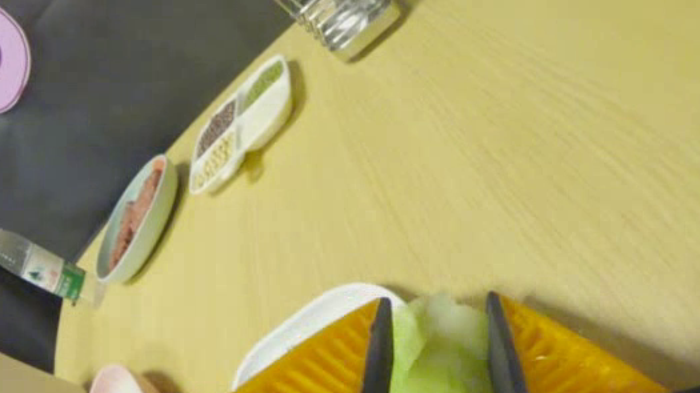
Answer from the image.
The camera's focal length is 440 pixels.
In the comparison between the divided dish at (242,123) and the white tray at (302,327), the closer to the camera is the white tray.
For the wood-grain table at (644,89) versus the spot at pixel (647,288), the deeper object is the wood-grain table at (644,89).
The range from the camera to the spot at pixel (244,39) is sixty-nine centimetres.
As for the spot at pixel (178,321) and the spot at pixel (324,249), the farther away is the spot at pixel (178,321).
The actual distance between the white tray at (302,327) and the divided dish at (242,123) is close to twenty-nine centimetres.
